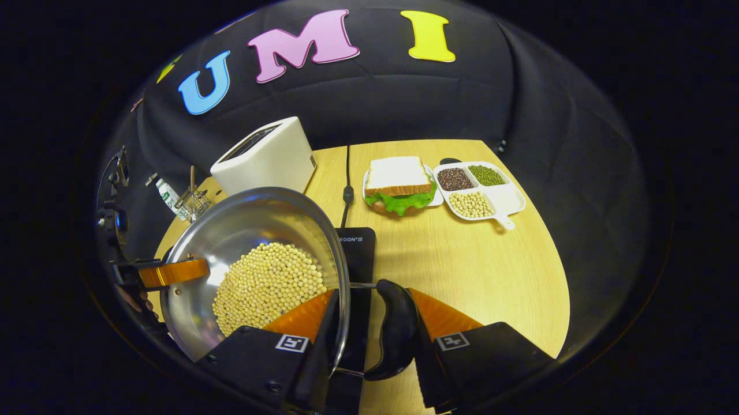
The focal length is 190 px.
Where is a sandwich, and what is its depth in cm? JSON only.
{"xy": [399, 188], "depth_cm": 26.4}
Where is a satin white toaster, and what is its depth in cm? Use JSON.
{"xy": [270, 160], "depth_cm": 25.8}
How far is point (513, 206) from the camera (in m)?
0.24
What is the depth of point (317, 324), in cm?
7.9
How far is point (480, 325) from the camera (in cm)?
6.5
